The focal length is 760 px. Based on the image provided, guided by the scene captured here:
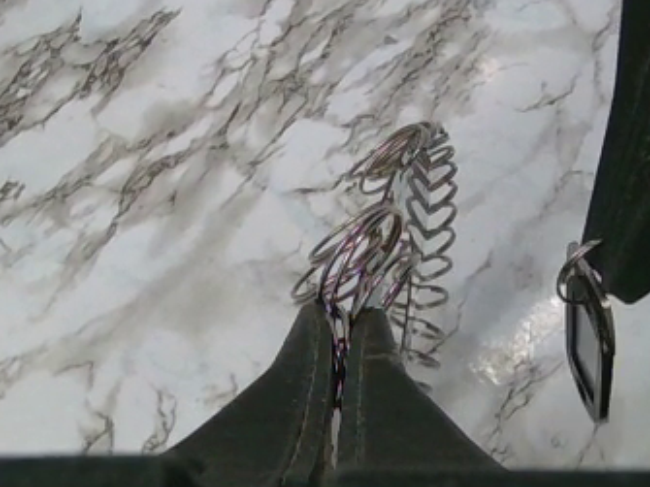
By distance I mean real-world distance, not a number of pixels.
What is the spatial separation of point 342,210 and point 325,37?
99mm

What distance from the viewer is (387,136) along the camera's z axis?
1.172 ft

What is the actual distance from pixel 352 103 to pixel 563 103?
0.10 meters

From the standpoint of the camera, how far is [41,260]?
366 millimetres

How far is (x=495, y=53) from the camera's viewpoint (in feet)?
1.20

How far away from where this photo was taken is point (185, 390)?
327mm

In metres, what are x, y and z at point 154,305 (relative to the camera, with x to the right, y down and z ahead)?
(-0.075, 0.027, 0.345)

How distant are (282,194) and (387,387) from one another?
0.849ft

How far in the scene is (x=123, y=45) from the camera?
0.41m

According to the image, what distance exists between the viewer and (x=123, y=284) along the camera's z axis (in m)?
0.35

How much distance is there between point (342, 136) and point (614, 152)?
0.23 metres

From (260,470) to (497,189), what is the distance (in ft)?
0.91

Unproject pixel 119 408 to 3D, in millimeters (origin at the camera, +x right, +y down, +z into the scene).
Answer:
(-86, 70, 329)

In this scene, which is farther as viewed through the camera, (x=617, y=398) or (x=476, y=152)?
(x=476, y=152)

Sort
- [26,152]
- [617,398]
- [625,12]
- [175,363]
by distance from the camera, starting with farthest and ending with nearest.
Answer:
[26,152]
[175,363]
[617,398]
[625,12]

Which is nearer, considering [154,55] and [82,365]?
[82,365]

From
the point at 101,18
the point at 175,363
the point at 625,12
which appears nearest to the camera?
the point at 625,12

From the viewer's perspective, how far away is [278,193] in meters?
0.36

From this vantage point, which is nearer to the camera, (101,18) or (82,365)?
(82,365)

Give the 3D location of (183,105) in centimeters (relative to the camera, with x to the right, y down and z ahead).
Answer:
(-7.0, -6.9, 38.6)

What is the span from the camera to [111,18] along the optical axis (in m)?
0.42

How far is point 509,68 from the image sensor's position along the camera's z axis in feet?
1.18
